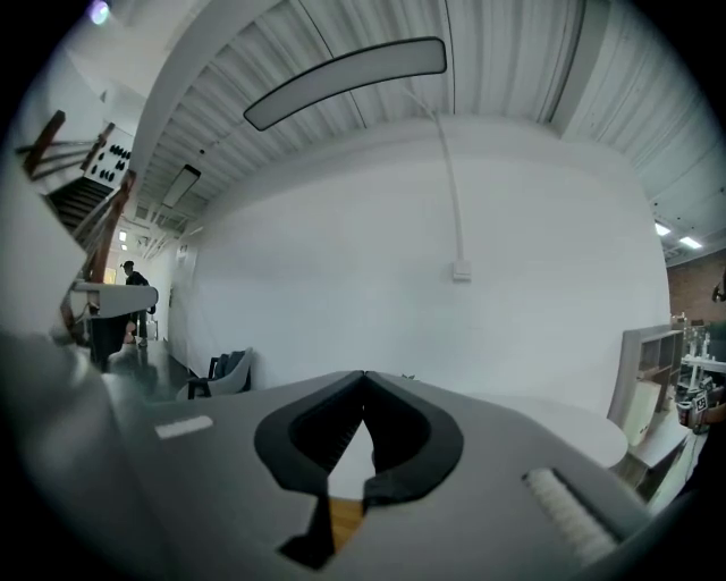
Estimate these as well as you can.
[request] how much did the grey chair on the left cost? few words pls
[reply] Can't tell from a photo.
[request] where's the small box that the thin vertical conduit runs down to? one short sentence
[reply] It's mounted on the white wall.
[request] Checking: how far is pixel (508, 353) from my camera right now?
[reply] approx. 62.0 centimetres
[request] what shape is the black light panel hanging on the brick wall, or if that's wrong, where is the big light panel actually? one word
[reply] Ceiling.
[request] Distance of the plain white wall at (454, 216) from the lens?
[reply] approx. 79.5 centimetres
